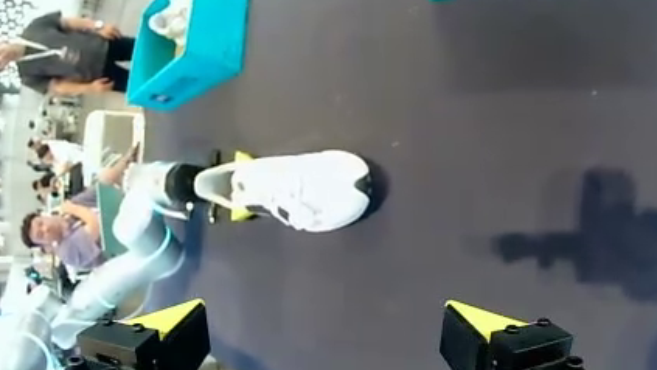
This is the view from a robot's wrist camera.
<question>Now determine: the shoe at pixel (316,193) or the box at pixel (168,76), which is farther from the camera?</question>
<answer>the box</answer>
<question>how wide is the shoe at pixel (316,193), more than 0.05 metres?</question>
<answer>yes</answer>
